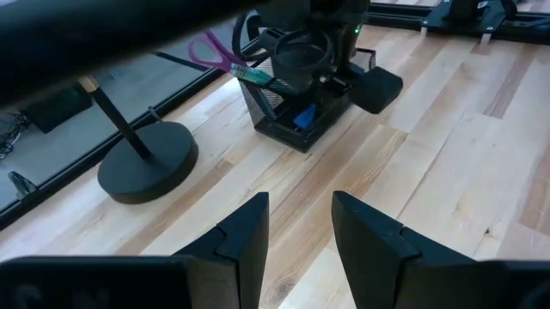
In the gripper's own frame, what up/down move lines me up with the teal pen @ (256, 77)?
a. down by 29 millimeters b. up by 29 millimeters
b

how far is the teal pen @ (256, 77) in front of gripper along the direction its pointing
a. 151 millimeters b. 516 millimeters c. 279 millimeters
c

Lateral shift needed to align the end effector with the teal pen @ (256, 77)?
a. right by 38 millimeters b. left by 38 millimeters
b

